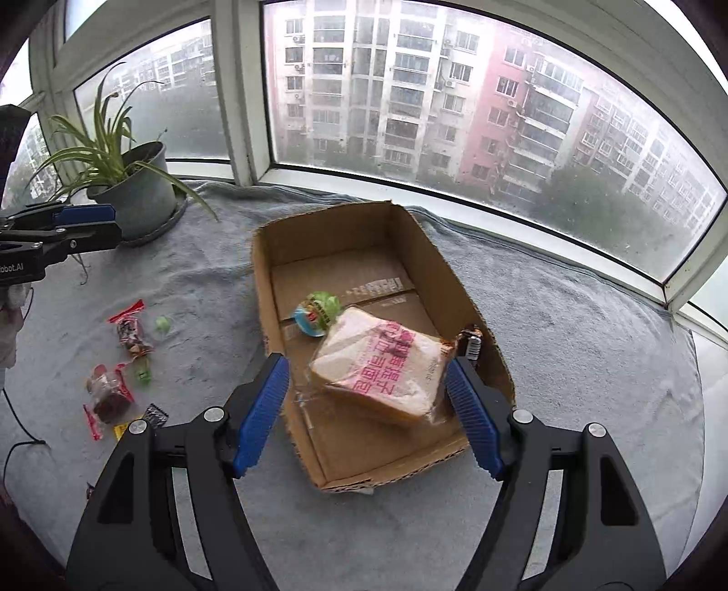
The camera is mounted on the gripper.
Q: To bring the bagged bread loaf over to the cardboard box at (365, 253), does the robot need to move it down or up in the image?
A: up
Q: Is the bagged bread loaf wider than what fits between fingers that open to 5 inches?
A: no
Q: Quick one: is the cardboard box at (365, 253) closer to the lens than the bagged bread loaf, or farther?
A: farther
